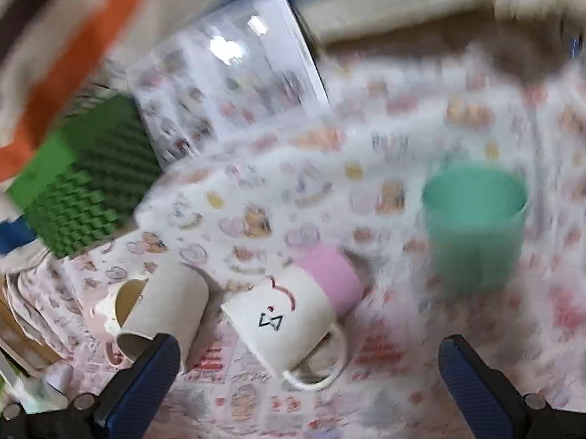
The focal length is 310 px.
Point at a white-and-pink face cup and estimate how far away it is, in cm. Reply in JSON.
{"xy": [293, 308], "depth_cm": 22.9}
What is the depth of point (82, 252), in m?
0.336
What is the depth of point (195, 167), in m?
0.316
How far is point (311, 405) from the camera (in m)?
0.225
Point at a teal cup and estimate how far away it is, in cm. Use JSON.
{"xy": [475, 206], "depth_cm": 25.3}
